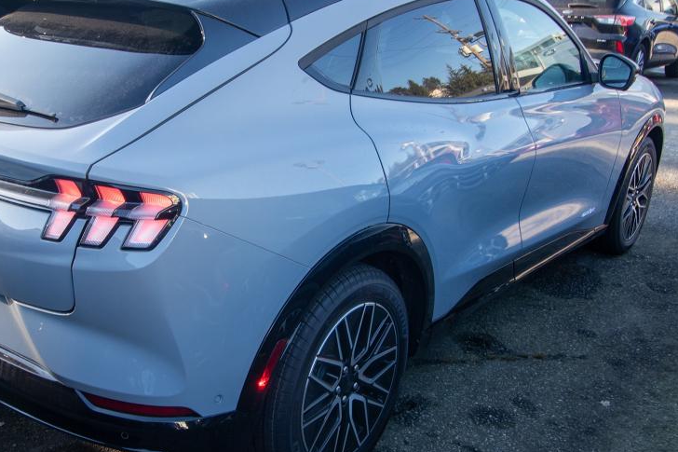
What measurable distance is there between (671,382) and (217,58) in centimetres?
256

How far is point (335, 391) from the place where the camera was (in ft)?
7.92

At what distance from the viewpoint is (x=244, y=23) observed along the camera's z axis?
224cm

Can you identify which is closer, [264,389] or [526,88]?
[264,389]

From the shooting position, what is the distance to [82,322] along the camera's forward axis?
185 centimetres

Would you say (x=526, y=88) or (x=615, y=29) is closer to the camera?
(x=526, y=88)

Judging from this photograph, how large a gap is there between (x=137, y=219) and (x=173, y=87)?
17.3 inches

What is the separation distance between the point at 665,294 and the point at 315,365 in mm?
2894

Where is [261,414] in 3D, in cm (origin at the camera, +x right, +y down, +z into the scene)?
(-23, 55, 212)

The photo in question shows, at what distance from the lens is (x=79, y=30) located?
2.33m

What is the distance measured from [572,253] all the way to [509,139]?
6.64ft

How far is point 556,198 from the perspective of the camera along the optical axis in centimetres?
373

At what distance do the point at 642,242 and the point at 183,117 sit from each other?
4.20m

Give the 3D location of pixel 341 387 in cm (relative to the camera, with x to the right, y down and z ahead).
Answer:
(0, 53, 244)

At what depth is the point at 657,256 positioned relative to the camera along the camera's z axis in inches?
200

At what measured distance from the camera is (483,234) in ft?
10.3

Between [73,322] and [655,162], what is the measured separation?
419 cm

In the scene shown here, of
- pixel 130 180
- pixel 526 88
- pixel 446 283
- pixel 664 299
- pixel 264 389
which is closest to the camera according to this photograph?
pixel 130 180

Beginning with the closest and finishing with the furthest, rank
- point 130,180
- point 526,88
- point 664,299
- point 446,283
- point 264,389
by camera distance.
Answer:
point 130,180
point 264,389
point 446,283
point 526,88
point 664,299

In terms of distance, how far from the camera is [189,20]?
2207 mm

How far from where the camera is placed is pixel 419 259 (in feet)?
8.73

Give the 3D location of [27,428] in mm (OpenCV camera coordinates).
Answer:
(-1199, 779, 2706)

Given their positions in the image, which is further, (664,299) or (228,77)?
(664,299)
